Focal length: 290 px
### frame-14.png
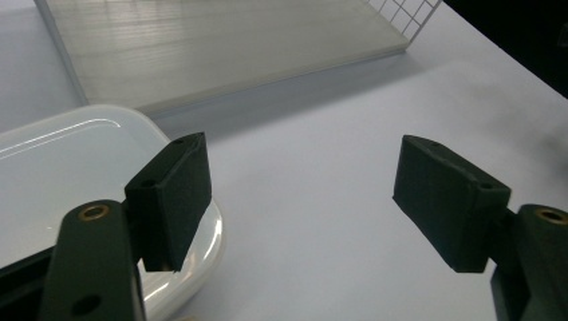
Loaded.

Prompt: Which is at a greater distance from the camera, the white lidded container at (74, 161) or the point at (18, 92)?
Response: the point at (18, 92)

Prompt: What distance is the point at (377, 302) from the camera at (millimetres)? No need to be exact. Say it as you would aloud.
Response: two hundred five millimetres

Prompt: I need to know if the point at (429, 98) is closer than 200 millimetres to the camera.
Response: no

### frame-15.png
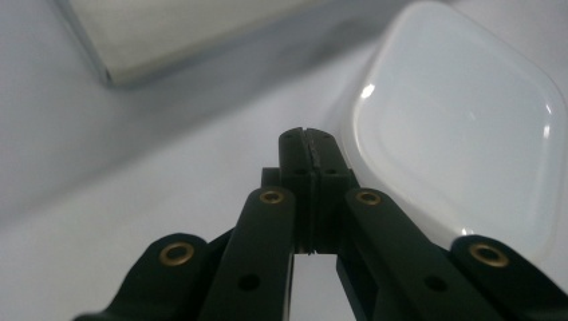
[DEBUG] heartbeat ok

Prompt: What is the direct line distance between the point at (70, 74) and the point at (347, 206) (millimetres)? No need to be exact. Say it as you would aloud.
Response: one hundred seventy-one millimetres

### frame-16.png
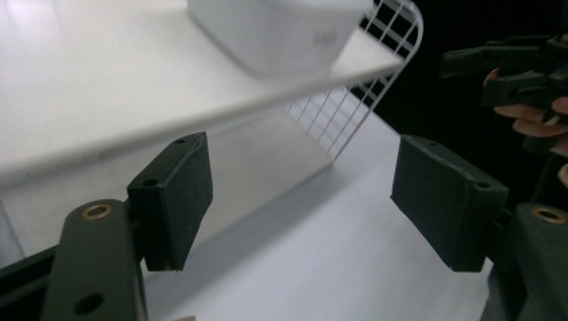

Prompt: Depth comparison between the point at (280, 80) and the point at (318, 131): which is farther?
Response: the point at (318, 131)

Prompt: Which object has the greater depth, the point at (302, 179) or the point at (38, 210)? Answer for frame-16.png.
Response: the point at (302, 179)

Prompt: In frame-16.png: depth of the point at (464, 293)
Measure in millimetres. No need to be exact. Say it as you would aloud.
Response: four hundred twelve millimetres

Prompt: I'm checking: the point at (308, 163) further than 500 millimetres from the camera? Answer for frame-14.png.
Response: no

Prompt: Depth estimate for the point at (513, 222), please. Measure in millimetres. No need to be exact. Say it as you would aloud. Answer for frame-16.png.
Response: sixty-six millimetres

